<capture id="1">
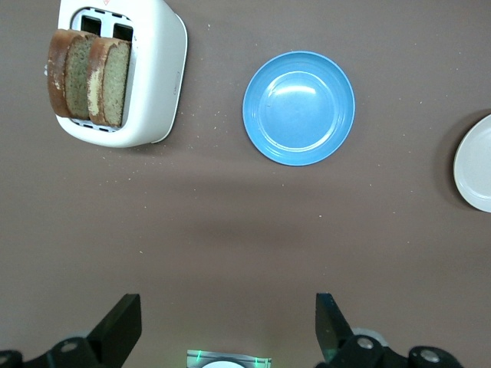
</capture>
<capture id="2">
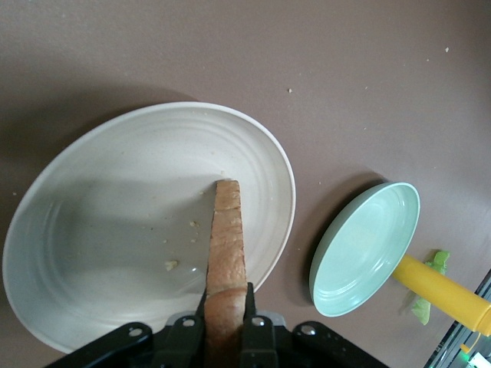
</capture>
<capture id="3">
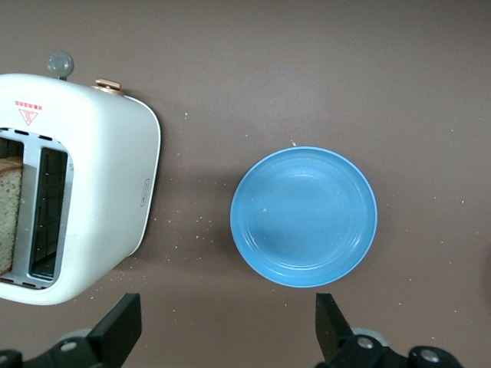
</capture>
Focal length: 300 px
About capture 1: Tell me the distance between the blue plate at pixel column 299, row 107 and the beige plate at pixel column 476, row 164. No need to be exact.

352 mm

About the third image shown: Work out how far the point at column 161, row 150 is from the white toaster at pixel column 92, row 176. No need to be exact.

158 mm

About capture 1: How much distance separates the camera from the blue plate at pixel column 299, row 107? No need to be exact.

542 mm

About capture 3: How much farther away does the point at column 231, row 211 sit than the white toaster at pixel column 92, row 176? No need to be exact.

137 mm

